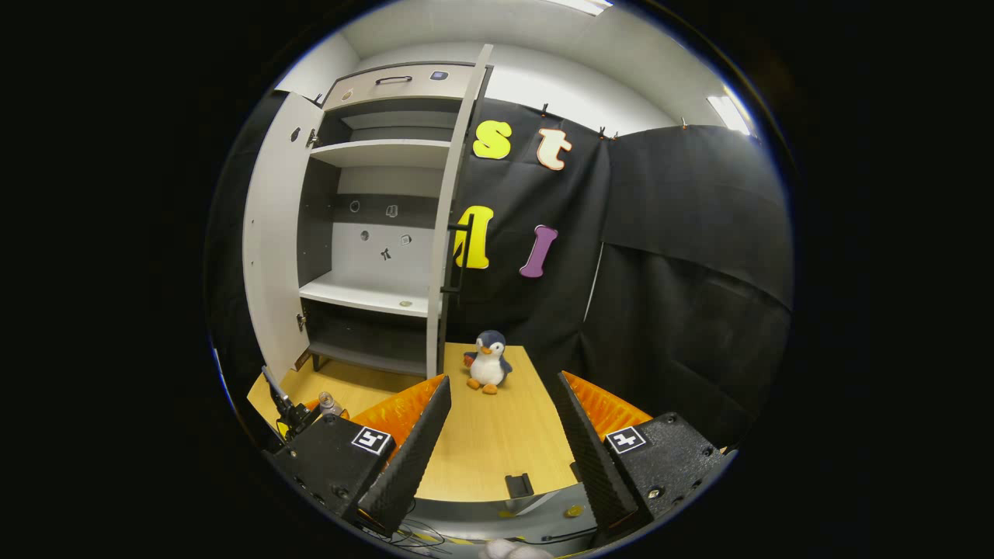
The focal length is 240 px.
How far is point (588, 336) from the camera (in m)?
1.348
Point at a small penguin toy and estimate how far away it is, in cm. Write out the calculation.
Position in the image: (488, 366)
Endpoints: (467, 366), (505, 359)
Apparent span = √((505 − 467)² + (366 − 359)²) = 39 px
Physical span ≈ 12.8 cm
Distance from the camera = focal length × physical span ÷ apparent span = 240 × 12.8 ÷ 39 = 78.8 cm
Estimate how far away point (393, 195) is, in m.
0.714
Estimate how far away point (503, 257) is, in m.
1.174
